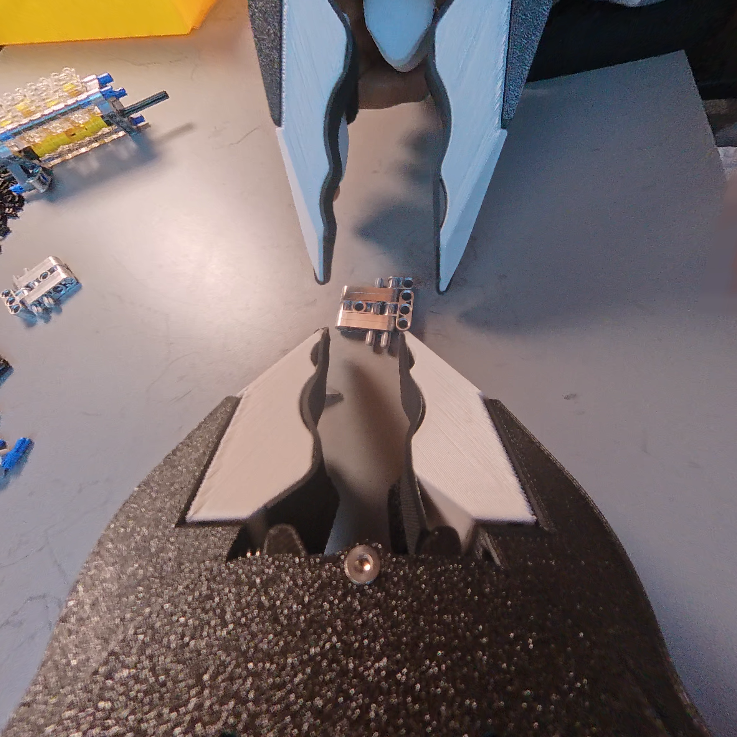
Query: how far apart the surface at (282,420) and the surface at (659,170)
Result: 243 mm
Query: What is the Euclidean distance between the surface at (602,452) and the surface at (119,429)?
Result: 236 mm
Query: What's the spatial distance between the surface at (359,9) and the surface at (280,231)?
Result: 105 mm
Query: The surface at (602,452) vs the surface at (119,429): is the first one farther from the camera? Return a boolean.
Result: False
